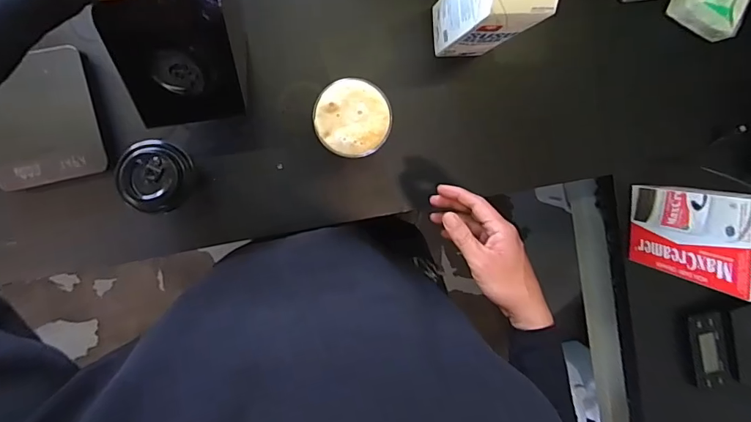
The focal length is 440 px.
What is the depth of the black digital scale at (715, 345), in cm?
70.9
